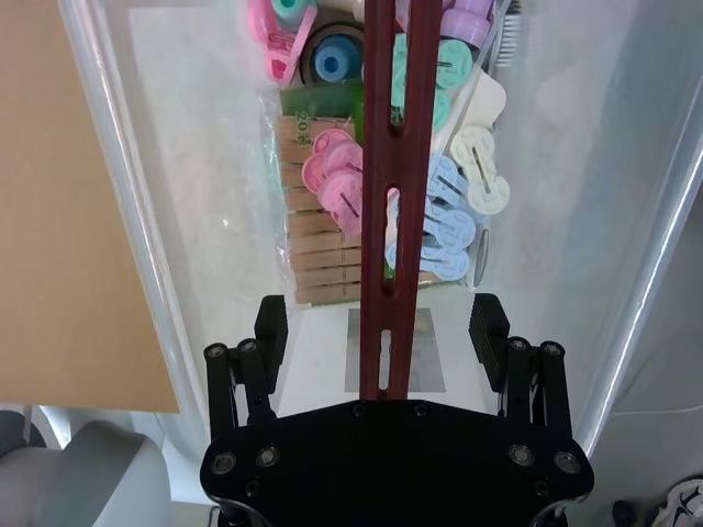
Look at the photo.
which of the spot at pixel (356, 491) and the reddish-brown handle @ (390, 166) does the camera see from farther away
(A) the reddish-brown handle @ (390, 166)
(B) the spot at pixel (356, 491)
(A)
which of the spot at pixel (667, 415) and the spot at pixel (323, 56) does the camera see from farther away
(A) the spot at pixel (667, 415)
(B) the spot at pixel (323, 56)
(A)
which of the spot at pixel (97, 333) and the spot at pixel (102, 163) does the camera see from farther away
(A) the spot at pixel (102, 163)
(B) the spot at pixel (97, 333)
(B)
Give the depth of the spot at pixel (452, 210) relative to the camera.
(A) 61.5 cm
(B) 27.3 cm
(C) 18.2 cm
(D) 41.0 cm
(B)
What distance is the spot at pixel (453, 167) from the camera at?
(A) 15.1 cm
(B) 8.5 cm
(C) 26.7 cm
(D) 4.8 cm
(C)
Work out how far the reddish-brown handle @ (390, 166) is from the spot at pixel (453, 167).
(A) 14.1 cm
(B) 5.7 cm
(C) 22.2 cm
(D) 9.0 cm
(A)
